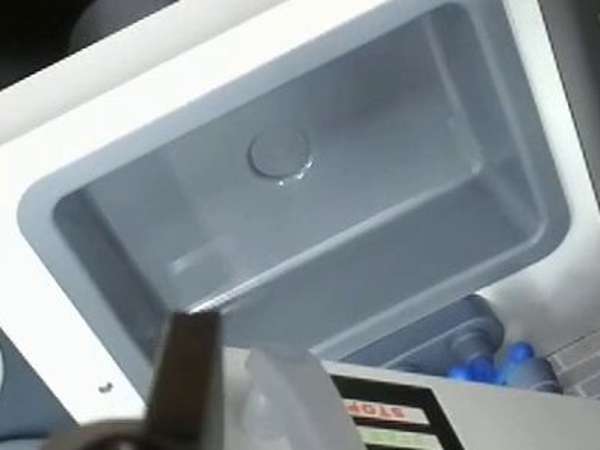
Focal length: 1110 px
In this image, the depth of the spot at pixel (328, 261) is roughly 65.7 centimetres.
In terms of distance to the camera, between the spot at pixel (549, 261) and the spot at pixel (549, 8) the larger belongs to the spot at pixel (549, 261).
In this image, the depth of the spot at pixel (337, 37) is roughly 52.3 centimetres.
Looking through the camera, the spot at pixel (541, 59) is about 57.0 centimetres away.
